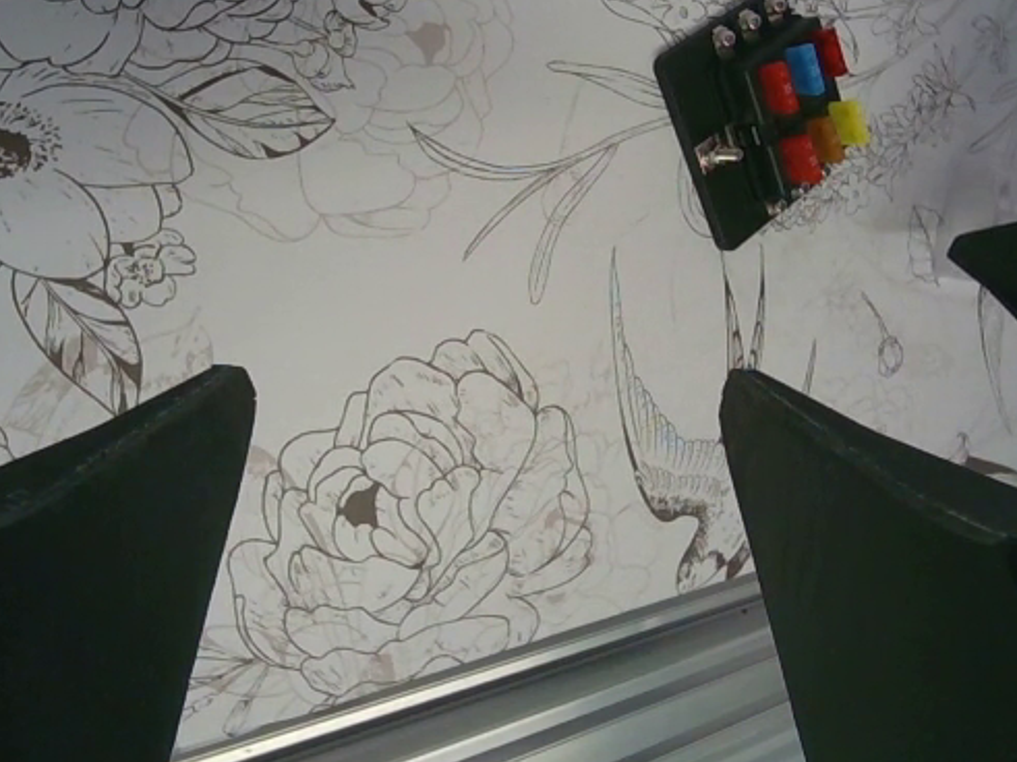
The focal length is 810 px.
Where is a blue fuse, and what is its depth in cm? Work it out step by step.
Pixel: (808, 77)
Edges: (798, 47), (813, 97)
Size in the image = √((813 − 798)² + (97 − 47)²) = 52 px
Real size ≈ 1.9 cm
Distance = focal length × real size / size in the image = 810 × 1.9 / 52 = 29.6 cm
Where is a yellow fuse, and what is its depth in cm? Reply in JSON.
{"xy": [850, 116], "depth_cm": 31.6}
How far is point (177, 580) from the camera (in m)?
0.114
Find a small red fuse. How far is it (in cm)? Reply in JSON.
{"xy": [827, 40], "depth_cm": 30.7}
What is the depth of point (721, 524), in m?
0.365
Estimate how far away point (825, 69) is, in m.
0.309
